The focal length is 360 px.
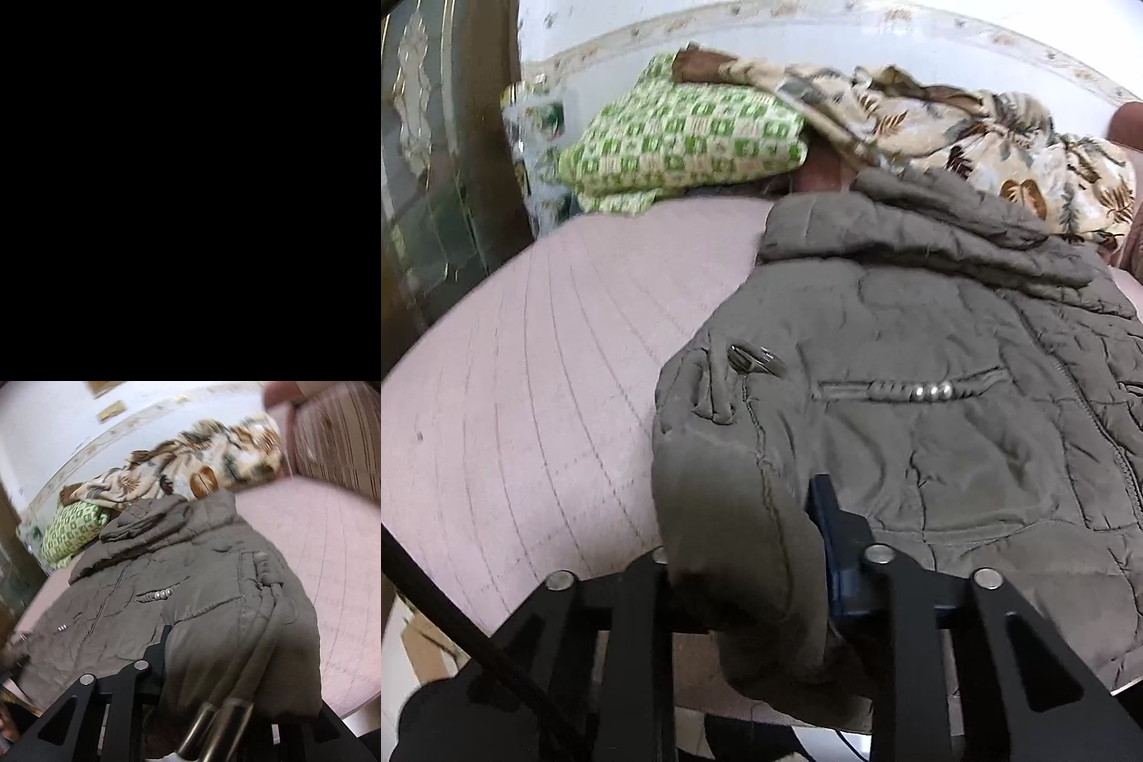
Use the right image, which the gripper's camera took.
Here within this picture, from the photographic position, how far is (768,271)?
309mm

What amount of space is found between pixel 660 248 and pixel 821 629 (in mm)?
502

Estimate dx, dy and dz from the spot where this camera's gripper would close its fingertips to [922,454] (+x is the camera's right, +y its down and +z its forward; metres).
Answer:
(0.071, -0.004, 0.026)

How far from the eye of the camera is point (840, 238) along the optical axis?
0.328m

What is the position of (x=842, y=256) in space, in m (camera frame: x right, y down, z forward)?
(0.078, -0.122, 0.333)

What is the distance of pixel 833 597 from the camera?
0.067m

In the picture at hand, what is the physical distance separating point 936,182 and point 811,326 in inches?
12.60

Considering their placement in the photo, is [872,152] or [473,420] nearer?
[473,420]

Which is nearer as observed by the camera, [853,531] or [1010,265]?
[853,531]

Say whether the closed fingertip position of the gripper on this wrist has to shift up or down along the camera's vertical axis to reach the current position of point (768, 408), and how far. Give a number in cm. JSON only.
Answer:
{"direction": "up", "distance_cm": 2.7}

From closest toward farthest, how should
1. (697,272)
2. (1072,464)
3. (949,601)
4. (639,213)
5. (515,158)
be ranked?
(949,601) → (1072,464) → (697,272) → (639,213) → (515,158)

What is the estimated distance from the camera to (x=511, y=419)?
21.8cm

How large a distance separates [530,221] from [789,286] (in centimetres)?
97.6

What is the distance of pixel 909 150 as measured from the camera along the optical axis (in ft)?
1.759

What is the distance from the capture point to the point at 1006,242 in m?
0.312

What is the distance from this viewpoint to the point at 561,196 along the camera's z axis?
81.8cm

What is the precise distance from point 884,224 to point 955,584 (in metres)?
0.344

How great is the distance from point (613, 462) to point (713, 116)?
0.613m

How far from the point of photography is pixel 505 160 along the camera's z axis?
0.697 metres

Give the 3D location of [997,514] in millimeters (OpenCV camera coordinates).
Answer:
(102, 57, 125)

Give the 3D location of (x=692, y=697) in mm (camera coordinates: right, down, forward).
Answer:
(-29, 125, 100)

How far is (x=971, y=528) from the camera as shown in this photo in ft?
0.410

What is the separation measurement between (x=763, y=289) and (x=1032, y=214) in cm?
40.5

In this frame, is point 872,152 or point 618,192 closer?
point 872,152

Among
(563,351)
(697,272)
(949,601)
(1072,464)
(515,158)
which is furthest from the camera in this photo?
(515,158)

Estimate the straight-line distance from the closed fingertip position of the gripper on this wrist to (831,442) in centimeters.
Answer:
4.6

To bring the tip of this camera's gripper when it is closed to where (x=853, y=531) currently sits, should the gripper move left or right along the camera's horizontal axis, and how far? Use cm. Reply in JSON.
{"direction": "right", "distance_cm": 2.0}
